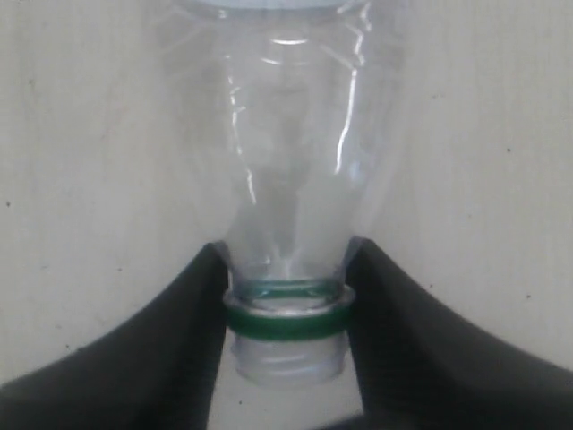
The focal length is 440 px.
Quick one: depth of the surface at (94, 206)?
13.8 centimeters.
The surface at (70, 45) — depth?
13.7 centimeters.
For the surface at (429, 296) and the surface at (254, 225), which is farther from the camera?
The surface at (254, 225).
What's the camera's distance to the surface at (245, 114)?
13.4 centimeters.
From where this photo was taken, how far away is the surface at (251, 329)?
10.6 centimeters.
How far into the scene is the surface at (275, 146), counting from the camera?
13.4 centimeters.
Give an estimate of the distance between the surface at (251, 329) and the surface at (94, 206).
6.6 centimeters.
